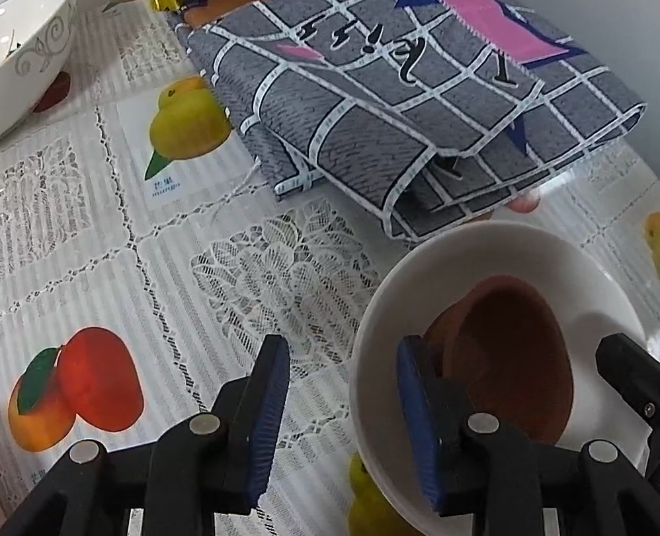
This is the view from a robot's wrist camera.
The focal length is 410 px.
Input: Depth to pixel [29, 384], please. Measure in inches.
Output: 6.2 in.
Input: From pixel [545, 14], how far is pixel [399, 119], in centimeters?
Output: 38.4 cm.
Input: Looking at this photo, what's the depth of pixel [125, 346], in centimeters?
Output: 17.2 cm.
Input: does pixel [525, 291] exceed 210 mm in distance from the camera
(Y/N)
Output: N.
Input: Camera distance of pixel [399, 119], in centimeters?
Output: 16.6 cm.
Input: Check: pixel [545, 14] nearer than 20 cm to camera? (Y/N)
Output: N.
